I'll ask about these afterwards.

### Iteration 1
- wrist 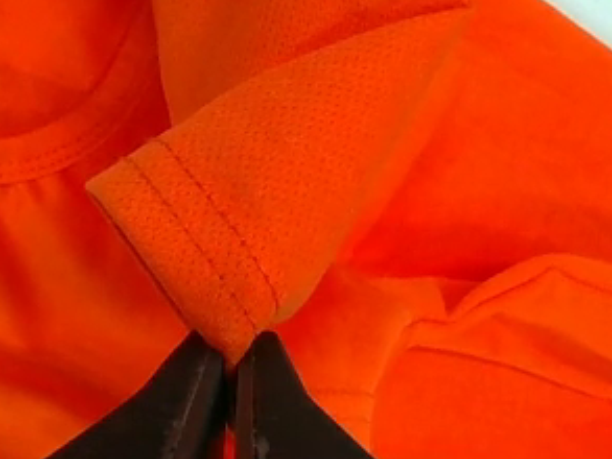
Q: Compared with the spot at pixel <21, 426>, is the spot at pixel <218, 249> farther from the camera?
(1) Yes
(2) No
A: (2) No

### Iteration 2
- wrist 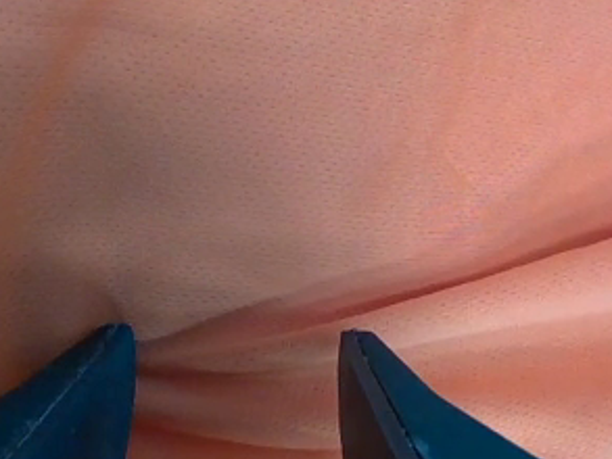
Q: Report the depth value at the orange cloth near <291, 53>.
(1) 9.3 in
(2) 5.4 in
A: (2) 5.4 in
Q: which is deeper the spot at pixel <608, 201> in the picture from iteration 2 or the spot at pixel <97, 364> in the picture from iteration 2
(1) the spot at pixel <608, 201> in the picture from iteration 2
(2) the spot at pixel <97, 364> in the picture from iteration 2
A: (1) the spot at pixel <608, 201> in the picture from iteration 2

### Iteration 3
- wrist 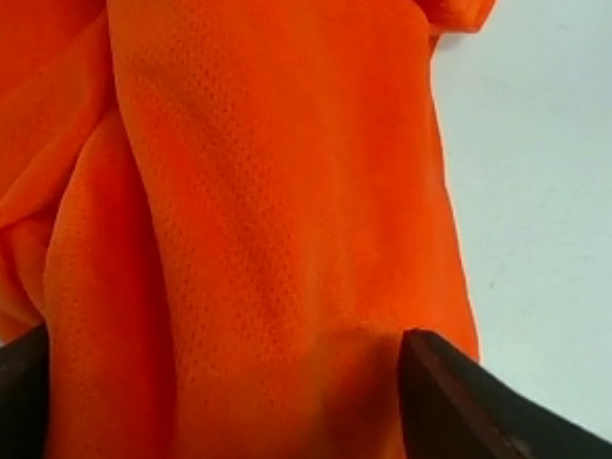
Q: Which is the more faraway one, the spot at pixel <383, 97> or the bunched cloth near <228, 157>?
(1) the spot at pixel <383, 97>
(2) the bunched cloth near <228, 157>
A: (1) the spot at pixel <383, 97>
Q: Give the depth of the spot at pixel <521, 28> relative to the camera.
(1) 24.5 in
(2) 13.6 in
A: (2) 13.6 in
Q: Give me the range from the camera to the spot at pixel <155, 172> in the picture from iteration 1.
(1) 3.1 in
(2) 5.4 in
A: (2) 5.4 in

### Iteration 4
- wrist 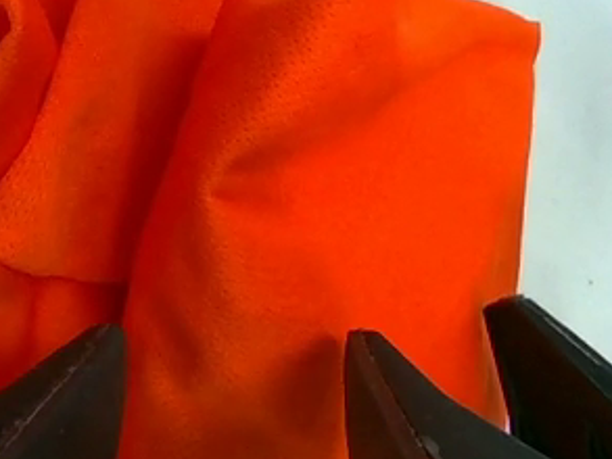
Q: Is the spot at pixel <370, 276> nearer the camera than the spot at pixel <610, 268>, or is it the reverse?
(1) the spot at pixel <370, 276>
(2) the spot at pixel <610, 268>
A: (1) the spot at pixel <370, 276>
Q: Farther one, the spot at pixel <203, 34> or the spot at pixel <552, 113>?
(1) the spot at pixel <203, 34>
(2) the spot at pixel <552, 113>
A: (2) the spot at pixel <552, 113>
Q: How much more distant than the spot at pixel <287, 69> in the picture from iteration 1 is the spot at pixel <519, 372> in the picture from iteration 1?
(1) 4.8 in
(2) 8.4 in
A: (2) 8.4 in

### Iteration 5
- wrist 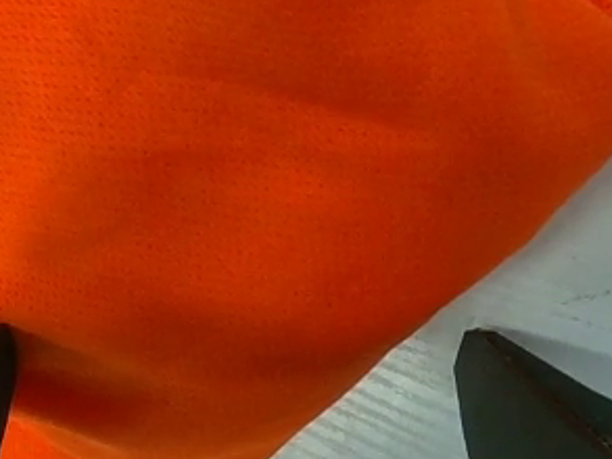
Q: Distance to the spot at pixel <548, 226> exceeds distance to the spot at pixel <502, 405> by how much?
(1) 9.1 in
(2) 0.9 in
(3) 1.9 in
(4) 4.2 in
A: (2) 0.9 in
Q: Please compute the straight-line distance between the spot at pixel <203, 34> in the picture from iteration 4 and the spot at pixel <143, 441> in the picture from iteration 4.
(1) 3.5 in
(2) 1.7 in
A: (1) 3.5 in
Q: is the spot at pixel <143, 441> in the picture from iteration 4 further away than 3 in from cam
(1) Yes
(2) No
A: (1) Yes
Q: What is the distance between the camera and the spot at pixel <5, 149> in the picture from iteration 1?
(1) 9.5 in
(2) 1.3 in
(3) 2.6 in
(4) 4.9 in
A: (1) 9.5 in
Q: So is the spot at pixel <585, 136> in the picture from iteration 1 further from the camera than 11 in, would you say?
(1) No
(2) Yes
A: (2) Yes
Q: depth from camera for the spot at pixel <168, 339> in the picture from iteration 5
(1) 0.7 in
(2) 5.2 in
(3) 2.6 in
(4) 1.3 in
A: (2) 5.2 in
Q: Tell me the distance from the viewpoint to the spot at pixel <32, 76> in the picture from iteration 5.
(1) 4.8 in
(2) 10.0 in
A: (1) 4.8 in
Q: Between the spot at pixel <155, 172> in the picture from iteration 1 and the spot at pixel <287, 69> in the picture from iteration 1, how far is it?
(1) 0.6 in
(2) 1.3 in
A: (2) 1.3 in
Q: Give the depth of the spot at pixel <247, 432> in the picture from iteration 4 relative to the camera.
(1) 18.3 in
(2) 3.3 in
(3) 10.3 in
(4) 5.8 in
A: (4) 5.8 in
